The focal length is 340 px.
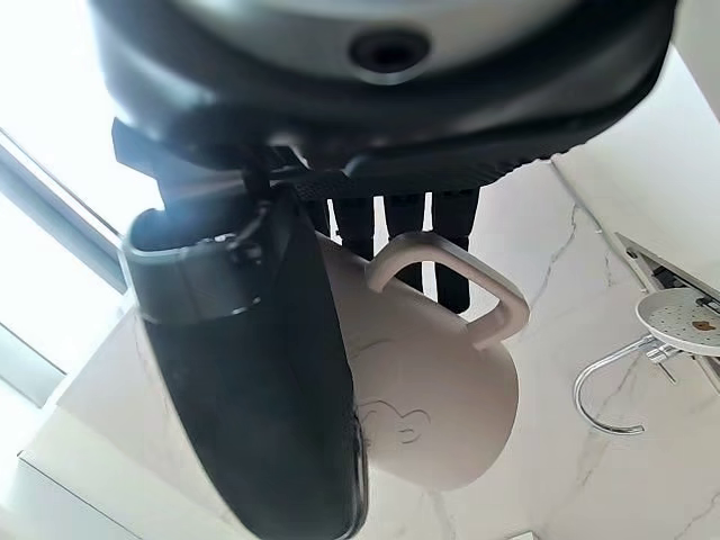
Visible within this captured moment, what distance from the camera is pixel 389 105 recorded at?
48 millimetres

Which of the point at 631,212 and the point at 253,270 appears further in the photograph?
the point at 631,212

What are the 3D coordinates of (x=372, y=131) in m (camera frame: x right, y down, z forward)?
(0.002, -0.022, 0.049)

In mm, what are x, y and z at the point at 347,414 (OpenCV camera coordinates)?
(-3, 30, 77)

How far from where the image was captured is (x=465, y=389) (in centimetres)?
11.8

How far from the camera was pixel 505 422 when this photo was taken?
136 millimetres

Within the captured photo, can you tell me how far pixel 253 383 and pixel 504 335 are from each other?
92 mm

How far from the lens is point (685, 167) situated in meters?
0.316

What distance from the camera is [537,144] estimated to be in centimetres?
5.4

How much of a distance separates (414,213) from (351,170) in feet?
0.254

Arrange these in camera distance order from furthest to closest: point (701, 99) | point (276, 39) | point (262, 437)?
point (701, 99), point (262, 437), point (276, 39)

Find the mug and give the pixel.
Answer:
(433, 370)

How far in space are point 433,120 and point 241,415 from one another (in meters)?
0.059

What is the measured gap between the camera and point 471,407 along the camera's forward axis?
12.2 cm

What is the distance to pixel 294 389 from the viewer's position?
64mm

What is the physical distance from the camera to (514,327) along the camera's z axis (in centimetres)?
12.1

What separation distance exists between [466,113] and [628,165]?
0.502m
